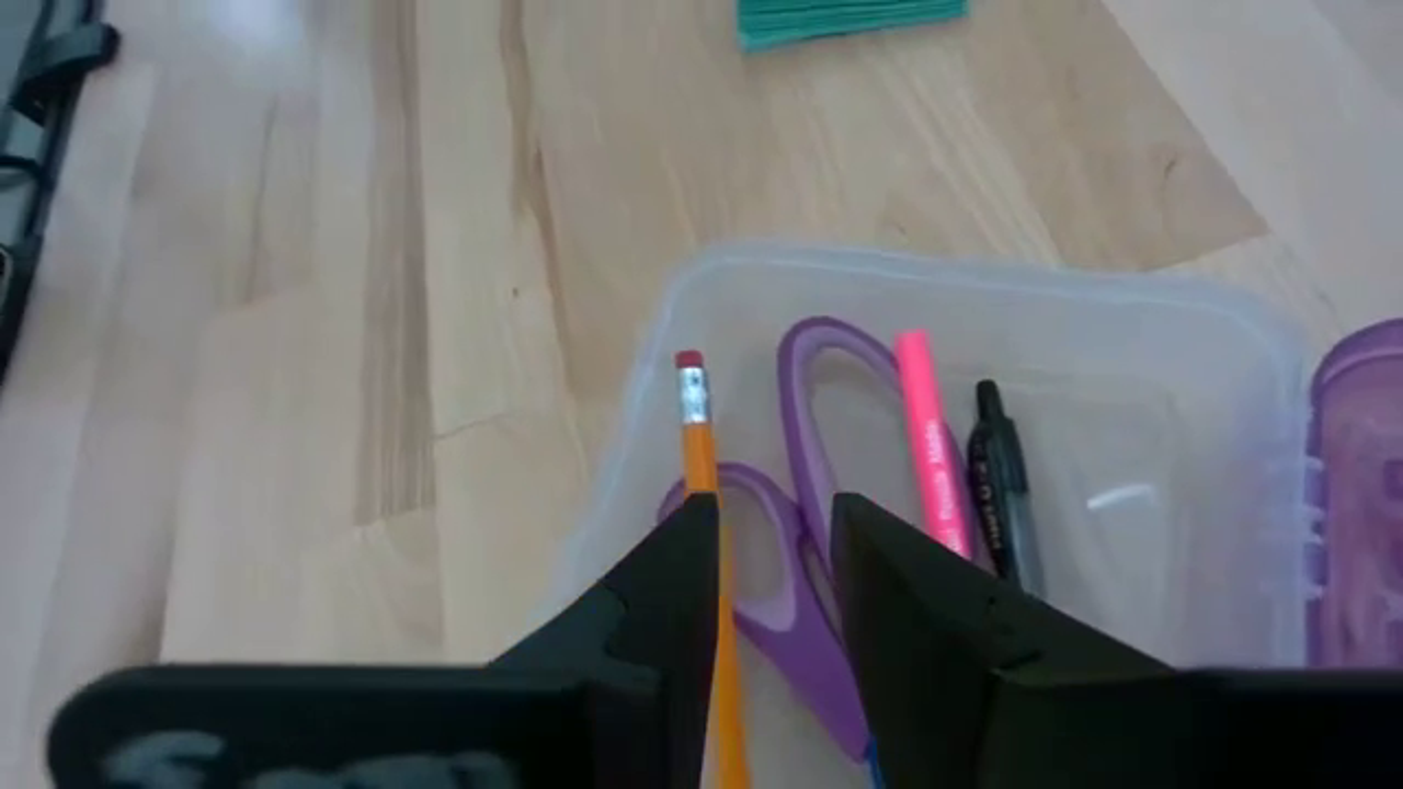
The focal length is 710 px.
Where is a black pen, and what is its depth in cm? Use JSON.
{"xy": [996, 474], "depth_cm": 16.1}
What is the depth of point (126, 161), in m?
0.317
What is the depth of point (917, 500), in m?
0.171
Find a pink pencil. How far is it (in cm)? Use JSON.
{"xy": [930, 448], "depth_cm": 15.7}
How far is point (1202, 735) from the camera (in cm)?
3.7
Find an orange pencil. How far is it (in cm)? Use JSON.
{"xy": [698, 448], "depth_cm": 16.7}
